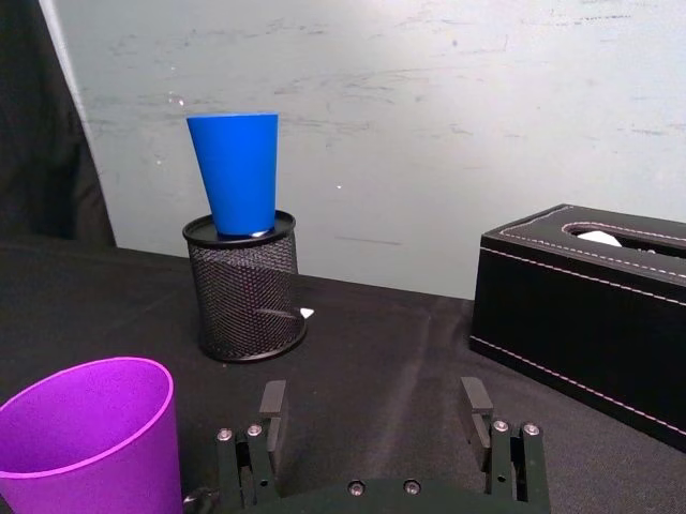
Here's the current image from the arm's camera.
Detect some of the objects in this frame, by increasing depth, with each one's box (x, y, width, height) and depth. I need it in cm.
purple cup: [0, 358, 182, 156], 19.2 cm
black tissue box: [471, 205, 215, 246], 24.9 cm
blue cup: [188, 112, 90, 124], 27.7 cm
black mesh pen holder: [183, 211, 124, 151], 30.1 cm

